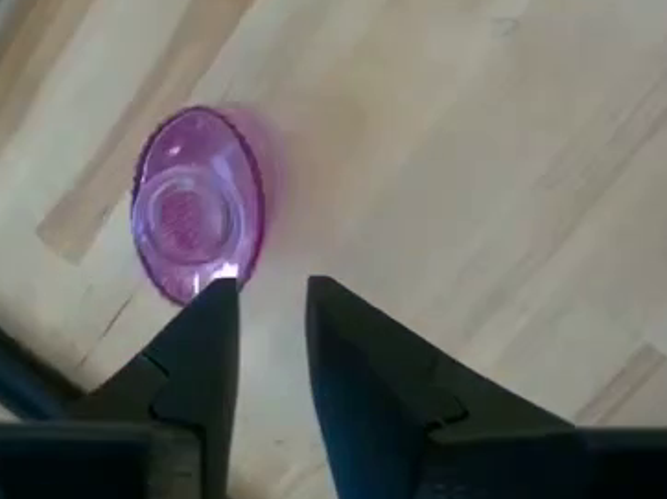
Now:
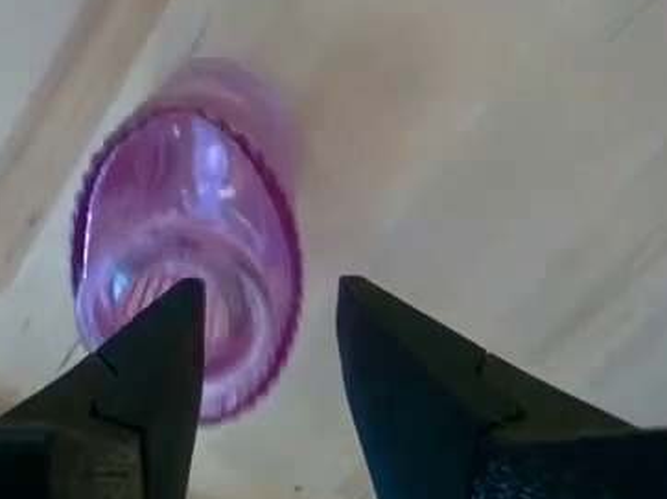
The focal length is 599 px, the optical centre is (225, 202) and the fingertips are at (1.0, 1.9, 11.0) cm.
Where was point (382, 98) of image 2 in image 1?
[343, 139]
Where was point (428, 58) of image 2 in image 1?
[374, 113]
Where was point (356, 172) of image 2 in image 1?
[323, 190]
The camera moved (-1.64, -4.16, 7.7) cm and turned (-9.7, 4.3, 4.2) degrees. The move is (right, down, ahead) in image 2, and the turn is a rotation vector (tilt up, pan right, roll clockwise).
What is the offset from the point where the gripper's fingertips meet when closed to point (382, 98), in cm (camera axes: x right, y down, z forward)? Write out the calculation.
Same point in image 1: (343, 139)
Lens distortion: small
Corrected for the turn = (343, 139) rotated by (9.7, -4.3, -4.2) degrees = (291, 28)
Parallax in x = 291 − 382 = -91 px
Pixels from centre = 291 − 225 = 66 px
Depth = (focal length × move right − pixels from centre × move ahead) ÷ parallax = (599 × (-1.64) − 66 × 7.7) ÷ (-91) = (-982.36 − 508.2) ÷ (-91) = -1490.56 ÷ (-91) = 16.4 cm
Right of the camera = (x − centre x) × depth ÷ focal length = (382 − 225) × 16.4 ÷ 599 = 4.3 cm
Down from the camera = (y − centre y) × depth ÷ focal length = (98 − 202) × 16.4 ÷ 599 = -2.8 cm
Offset = (right, down, depth) − fingertips = (4.3, -2.8, 16.4) − (1.0, 1.9, 11.0) = (3.3, -4.7, 5.4) cm
Between the fingers? no
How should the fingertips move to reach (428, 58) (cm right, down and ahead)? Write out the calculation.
Same point in image 1: (374, 113)
Lens distortion: small
Corrected for the turn = (374, 113) rotated by (9.7, -4.3, -4.2) degrees = (321, -2)
Parallax in x = 321 − 428 = -107 px
Pixels from centre = 321 − 225 = 96 px
Depth = (focal length × move right − pixels from centre × move ahead) ÷ parallax = (599 × (-1.64) − 96 × 7.7) ÷ (-107) = (-982.36 − 739.2) ÷ (-107) = -1721.56 ÷ (-107) = 16.1 cm
Right of the camera = (x − centre x) × depth ÷ focal length = (428 − 225) × 16.1 ÷ 599 = 5.5 cm
Down from the camera = (y − centre y) × depth ÷ focal length = (58 − 202) × 16.1 ÷ 599 = -3.9 cm
Offset = (right, down, depth) − fingertips = (5.5, -3.9, 16.1) − (1.0, 1.9, 11.0) = (4.5, -5.8, 5.1) cm
Between the fingers? no
